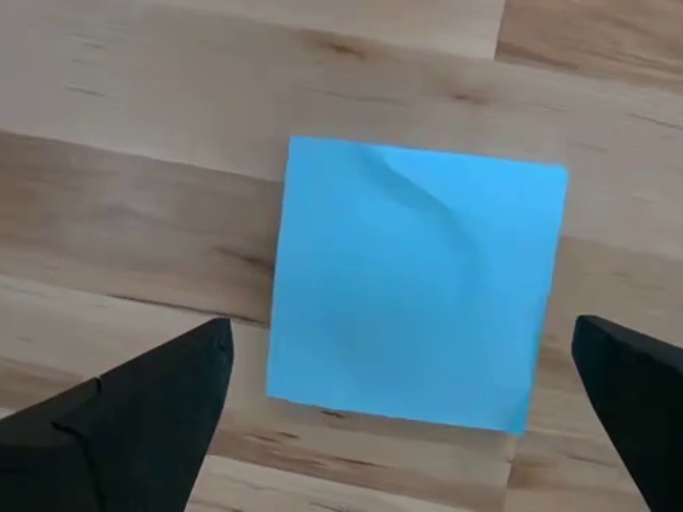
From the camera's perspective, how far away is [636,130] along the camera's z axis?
121mm

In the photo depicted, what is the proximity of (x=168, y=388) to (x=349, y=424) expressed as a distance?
0.240 feet

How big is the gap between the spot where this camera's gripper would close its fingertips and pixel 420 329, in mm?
22

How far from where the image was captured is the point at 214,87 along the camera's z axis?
5.23 inches

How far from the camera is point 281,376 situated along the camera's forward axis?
5.21 inches

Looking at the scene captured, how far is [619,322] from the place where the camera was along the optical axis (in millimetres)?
127

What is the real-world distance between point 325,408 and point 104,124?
10.6 centimetres

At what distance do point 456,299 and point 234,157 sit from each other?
0.07 m

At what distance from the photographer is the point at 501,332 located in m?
0.13

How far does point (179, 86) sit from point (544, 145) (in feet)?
0.34

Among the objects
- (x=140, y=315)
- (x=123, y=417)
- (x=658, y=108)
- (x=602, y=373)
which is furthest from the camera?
(x=140, y=315)

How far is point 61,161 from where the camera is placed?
0.14 meters

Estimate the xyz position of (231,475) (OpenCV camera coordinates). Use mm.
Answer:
(-34, 69, 145)

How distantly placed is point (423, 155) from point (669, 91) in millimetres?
69

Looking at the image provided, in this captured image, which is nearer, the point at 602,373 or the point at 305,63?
the point at 602,373

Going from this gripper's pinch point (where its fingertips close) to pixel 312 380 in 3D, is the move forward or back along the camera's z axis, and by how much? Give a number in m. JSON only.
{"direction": "forward", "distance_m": 0.024}

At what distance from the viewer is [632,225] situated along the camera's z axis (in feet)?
0.41

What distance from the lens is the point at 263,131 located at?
0.13 m

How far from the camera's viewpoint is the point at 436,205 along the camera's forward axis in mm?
123

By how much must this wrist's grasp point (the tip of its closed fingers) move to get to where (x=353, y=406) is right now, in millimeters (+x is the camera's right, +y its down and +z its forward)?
(-13, 24, 24)

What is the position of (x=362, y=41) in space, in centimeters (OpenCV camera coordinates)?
(0.6, -5.9, 12.7)

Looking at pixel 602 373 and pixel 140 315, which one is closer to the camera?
pixel 602 373

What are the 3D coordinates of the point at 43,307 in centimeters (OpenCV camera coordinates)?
(-9.2, 1.6, 14.6)

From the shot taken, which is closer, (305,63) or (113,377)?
(113,377)

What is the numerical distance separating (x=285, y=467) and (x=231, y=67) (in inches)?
4.70

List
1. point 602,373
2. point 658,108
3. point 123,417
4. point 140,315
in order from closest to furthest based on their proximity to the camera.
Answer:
1. point 123,417
2. point 602,373
3. point 658,108
4. point 140,315

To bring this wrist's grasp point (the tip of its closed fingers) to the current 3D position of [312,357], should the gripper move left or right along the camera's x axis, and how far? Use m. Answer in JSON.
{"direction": "left", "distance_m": 0.024}
